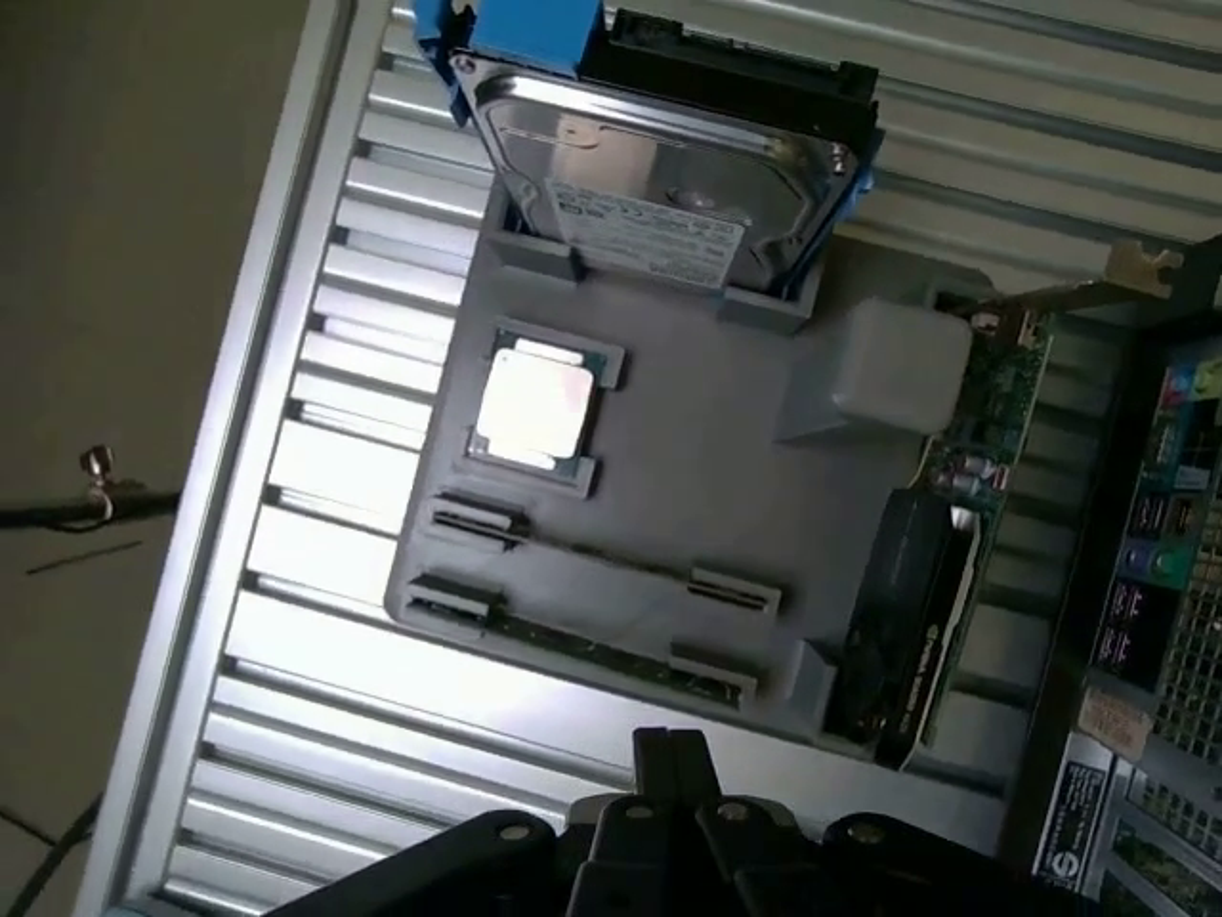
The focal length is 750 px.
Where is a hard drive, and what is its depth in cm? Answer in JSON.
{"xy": [694, 161], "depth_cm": 18.6}
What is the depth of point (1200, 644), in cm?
24.9
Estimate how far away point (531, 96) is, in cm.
17.6
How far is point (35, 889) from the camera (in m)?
0.417
